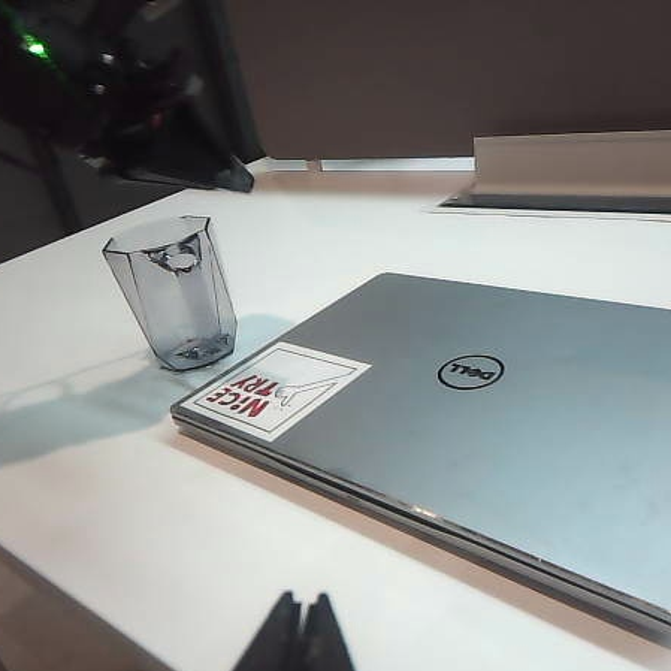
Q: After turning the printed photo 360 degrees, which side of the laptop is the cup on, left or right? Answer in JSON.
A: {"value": "left"}
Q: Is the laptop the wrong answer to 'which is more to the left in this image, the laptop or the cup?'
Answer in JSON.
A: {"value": "yes"}
